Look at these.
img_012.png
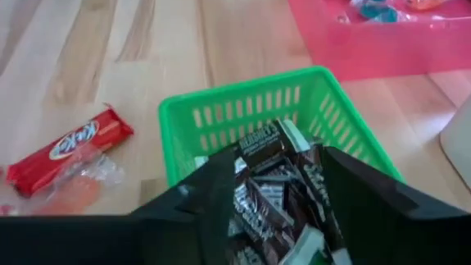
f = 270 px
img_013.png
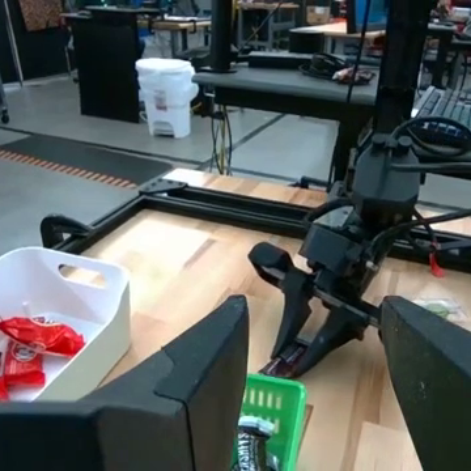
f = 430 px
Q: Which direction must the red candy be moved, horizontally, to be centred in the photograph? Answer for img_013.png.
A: right
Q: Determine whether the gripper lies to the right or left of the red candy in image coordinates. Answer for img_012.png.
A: right
